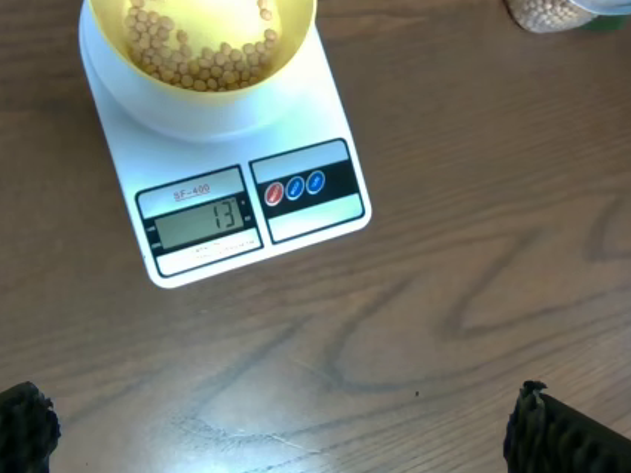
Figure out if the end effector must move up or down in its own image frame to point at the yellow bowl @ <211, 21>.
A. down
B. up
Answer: B. up
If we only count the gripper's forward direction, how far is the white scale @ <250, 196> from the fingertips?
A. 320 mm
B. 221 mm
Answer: B. 221 mm
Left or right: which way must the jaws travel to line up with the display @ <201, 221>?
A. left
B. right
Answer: A. left
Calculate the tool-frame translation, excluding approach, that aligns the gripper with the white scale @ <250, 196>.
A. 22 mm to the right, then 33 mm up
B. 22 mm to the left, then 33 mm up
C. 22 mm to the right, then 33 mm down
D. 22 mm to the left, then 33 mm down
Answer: D. 22 mm to the left, then 33 mm down
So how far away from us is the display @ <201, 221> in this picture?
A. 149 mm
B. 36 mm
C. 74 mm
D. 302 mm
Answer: D. 302 mm
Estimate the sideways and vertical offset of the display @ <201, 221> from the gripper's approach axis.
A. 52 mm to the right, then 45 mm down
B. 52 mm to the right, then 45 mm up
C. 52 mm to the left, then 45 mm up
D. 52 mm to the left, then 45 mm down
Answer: D. 52 mm to the left, then 45 mm down
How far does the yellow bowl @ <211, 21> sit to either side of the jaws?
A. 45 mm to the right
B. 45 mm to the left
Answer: B. 45 mm to the left
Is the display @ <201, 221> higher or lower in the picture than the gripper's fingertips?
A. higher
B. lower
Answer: A. higher
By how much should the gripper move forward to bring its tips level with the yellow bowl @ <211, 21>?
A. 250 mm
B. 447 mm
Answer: A. 250 mm
